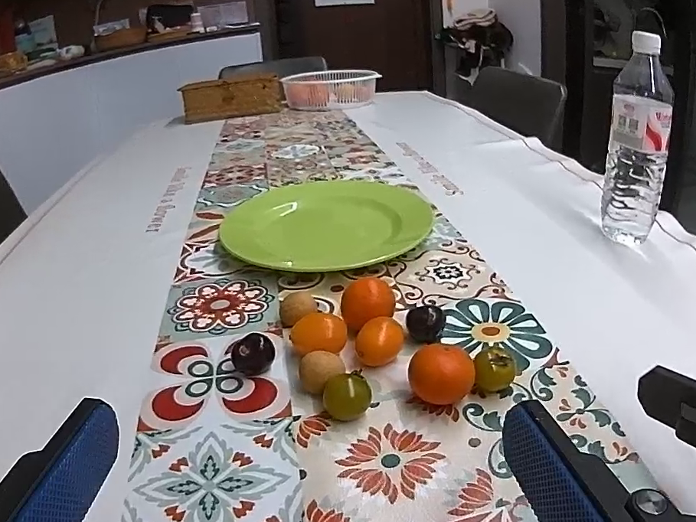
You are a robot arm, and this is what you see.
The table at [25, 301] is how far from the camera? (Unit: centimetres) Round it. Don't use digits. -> forty-two centimetres
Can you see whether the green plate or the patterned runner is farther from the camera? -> the green plate
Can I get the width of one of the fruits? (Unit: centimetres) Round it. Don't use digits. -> three centimetres
